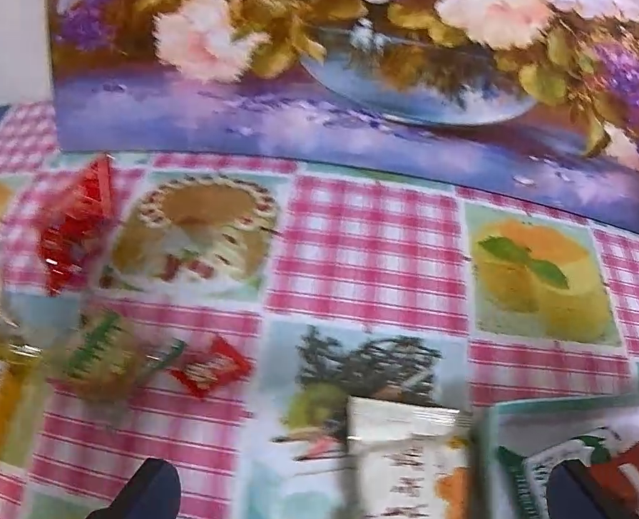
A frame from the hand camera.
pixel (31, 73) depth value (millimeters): 406
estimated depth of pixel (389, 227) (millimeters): 298
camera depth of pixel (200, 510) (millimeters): 182
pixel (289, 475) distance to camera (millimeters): 195
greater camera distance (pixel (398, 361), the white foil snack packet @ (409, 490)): pixel (398, 361)
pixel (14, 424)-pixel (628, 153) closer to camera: pixel (14, 424)
